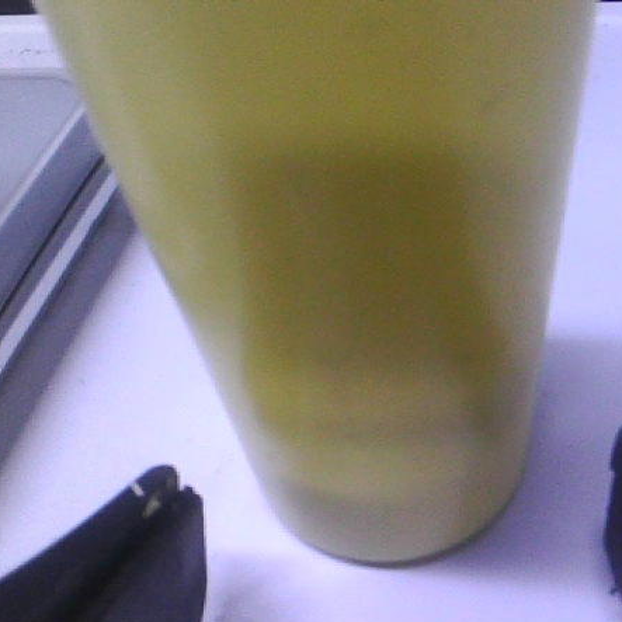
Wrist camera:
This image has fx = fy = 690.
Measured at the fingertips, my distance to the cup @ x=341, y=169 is 6.9 cm.
